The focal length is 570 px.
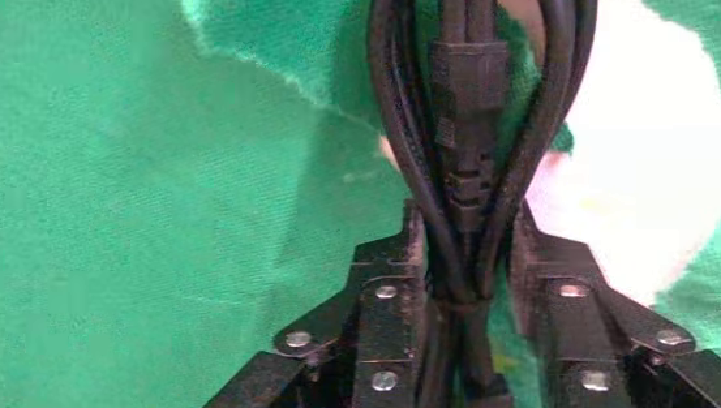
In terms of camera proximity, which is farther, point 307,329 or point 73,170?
point 73,170

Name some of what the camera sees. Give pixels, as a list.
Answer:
- power cord [473, 91]

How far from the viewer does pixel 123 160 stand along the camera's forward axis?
218 mm

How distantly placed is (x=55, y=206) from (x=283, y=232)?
10.0 cm

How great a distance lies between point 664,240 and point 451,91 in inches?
3.10

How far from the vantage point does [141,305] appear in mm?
248

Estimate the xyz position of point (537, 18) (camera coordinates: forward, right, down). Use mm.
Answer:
(140, 45, -47)

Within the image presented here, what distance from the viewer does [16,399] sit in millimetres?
311

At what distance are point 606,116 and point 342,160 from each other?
0.082 m

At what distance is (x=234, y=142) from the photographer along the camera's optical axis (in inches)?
7.75

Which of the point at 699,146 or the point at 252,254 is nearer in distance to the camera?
the point at 699,146

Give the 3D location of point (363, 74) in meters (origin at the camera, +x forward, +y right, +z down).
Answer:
(0.170, 0.001, -0.038)

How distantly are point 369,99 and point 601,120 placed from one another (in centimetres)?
6.8

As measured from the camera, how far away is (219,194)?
0.683ft

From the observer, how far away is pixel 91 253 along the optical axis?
0.804ft

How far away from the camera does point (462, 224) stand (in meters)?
0.145

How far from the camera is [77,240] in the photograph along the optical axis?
24.5 cm
